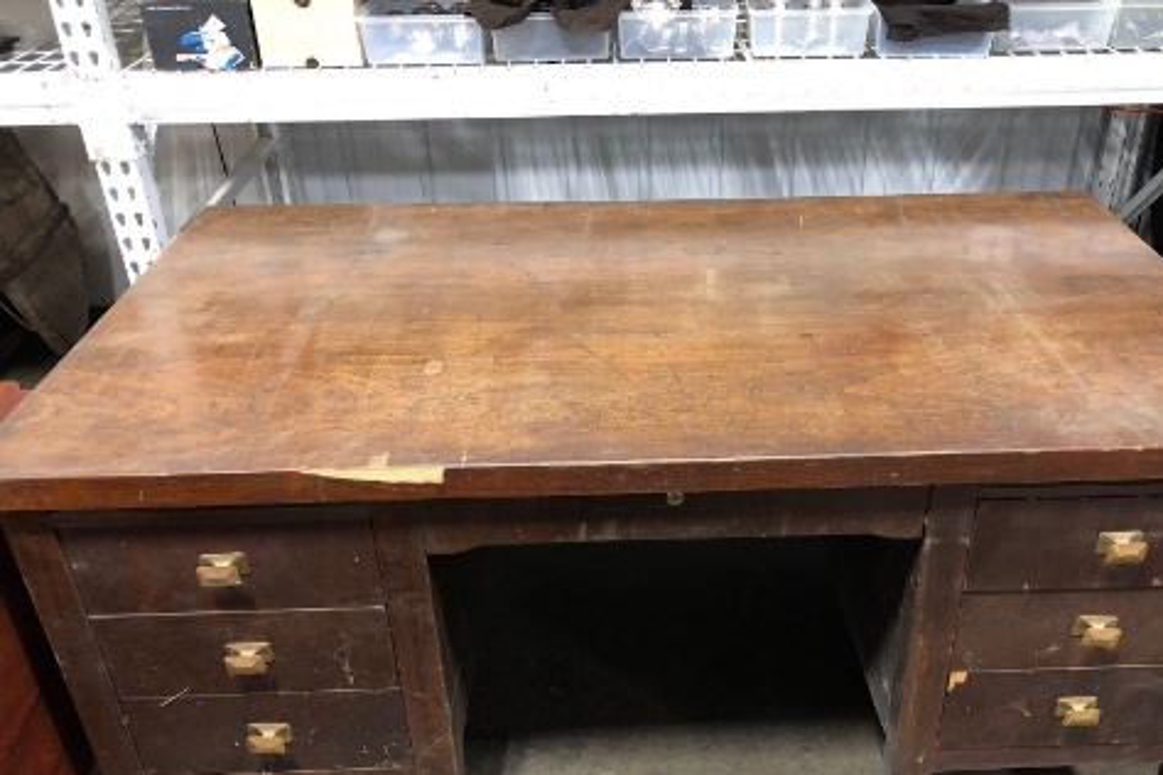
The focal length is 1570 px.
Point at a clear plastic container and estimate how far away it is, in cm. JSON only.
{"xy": [548, 42], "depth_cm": 274.3}
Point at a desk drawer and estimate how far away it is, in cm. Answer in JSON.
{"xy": [190, 535], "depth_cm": 220.5}
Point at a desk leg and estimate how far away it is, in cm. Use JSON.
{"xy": [921, 670], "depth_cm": 241.0}
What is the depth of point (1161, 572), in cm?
232.6
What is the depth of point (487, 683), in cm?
301.9
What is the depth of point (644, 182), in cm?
359.7
